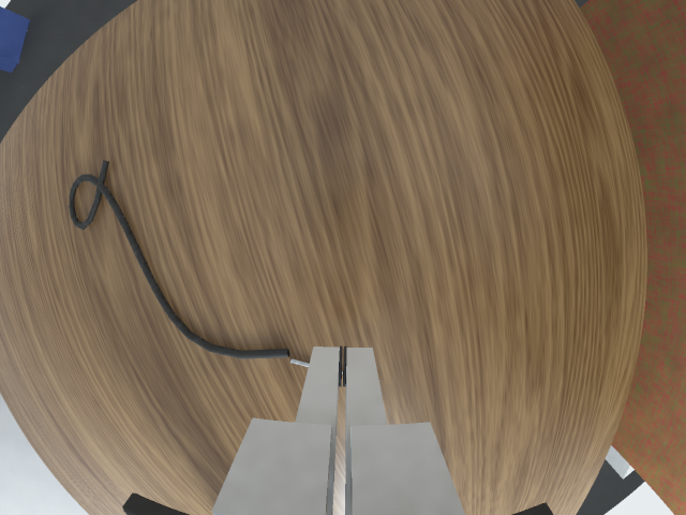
in-plane offset from the gripper axis to pixel (191,79)	0.097 m left / 0.159 m up
left or right from the fingertips to pixel (517,352)	Right
pixel (556,246) horizontal side vs hand	Right
Own-frame vertical end effector shift toward pixel (517,352)	Down
pixel (191,79) forward separation from fingertips along the approach axis	0.029 m
